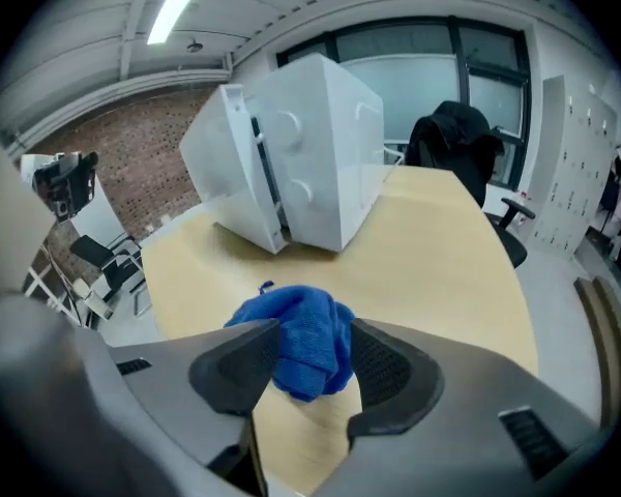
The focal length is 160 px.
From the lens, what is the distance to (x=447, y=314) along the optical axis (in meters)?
0.145

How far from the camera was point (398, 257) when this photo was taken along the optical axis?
23.1 cm

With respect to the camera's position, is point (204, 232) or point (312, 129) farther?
point (204, 232)

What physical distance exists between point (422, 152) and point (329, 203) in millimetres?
854

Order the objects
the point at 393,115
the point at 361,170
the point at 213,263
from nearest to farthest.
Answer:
1. the point at 361,170
2. the point at 213,263
3. the point at 393,115

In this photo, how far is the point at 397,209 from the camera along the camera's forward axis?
346 millimetres

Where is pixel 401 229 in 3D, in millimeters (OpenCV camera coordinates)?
(182, -38, 286)

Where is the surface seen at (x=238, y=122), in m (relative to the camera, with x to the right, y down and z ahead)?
(-0.090, -0.156, 0.152)

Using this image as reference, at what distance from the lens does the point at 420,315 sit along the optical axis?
0.156m

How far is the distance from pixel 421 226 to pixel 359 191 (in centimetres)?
16.2

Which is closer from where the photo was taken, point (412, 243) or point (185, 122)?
point (412, 243)

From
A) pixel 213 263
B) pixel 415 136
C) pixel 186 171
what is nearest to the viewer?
pixel 213 263

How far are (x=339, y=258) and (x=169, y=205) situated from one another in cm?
314.4

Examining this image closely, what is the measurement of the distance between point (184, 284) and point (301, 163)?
31.7cm

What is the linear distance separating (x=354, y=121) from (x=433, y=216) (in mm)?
275

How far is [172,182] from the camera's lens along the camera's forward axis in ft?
6.604

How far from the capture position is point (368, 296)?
0.628 feet

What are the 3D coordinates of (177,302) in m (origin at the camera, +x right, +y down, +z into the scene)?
(-0.244, 0.102, 0.230)

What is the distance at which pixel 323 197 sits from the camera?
0.629 ft

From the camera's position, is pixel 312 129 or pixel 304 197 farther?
pixel 304 197

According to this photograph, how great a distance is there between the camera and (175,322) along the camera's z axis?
19.8cm

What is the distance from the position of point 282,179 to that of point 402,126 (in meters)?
2.544

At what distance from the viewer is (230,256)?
0.315 m
